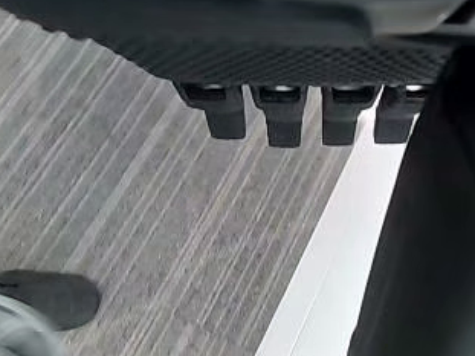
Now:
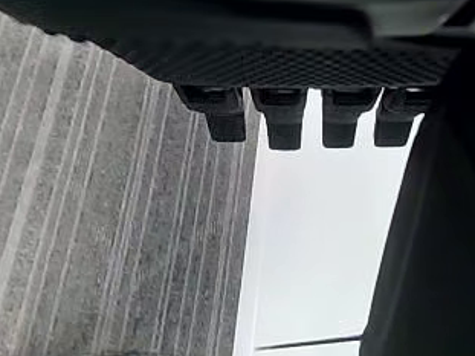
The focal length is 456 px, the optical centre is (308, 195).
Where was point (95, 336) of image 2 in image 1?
[158, 292]
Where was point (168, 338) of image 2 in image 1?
[213, 316]
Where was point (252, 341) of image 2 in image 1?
[290, 351]
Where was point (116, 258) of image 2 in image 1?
[197, 231]
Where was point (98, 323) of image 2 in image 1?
[164, 281]
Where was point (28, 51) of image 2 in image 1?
hidden
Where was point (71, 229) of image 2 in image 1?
[170, 192]
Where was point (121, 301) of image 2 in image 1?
[188, 270]
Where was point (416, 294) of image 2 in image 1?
on the gripper
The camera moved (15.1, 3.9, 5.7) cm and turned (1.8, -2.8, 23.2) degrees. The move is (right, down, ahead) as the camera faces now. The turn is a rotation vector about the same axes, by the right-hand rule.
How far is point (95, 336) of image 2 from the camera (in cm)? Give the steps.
Same point in image 1: (158, 292)
Lens distortion: small
Without the rotation = (158, 292) rotated by (-1.8, 2.8, -23.2) degrees = (233, 352)
Shift in x = 233 - 95 = 138 px
Pixels from centre = 233 - 308 = -75 px
Depth = (focal length · move right - pixels from centre · move ahead) / shift = (456 · 15.1 - (-75) · 5.7) / 138 = (6885.6 - (-427.5)) / 138 = 7313.1 / 138 = 53.0 cm
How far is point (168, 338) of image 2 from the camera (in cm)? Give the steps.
Same point in image 1: (213, 316)
Lens distortion: small
Without the rotation = (213, 316) rotated by (-1.8, 2.8, -23.2) degrees = (293, 354)
Shift in x = 293 - 168 = 125 px
Pixels from centre = 293 - 308 = -15 px
Depth = (focal length · move right - pixels from centre · move ahead) / shift = (456 · 15.1 - (-15) · 5.7) / 125 = (6885.6 - (-85.5)) / 125 = 6971.1 / 125 = 55.8 cm
